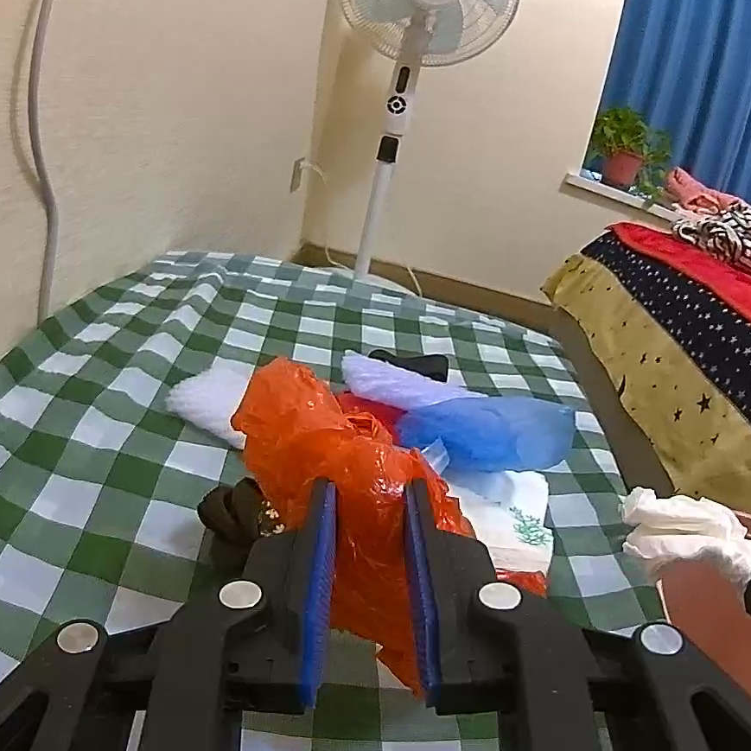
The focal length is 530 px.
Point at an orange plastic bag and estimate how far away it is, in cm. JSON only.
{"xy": [302, 438], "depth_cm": 13.5}
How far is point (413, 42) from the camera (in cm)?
114.9
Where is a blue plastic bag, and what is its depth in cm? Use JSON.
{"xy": [489, 435], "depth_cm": 29.2}
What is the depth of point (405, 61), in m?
1.184
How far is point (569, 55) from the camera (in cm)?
131.3
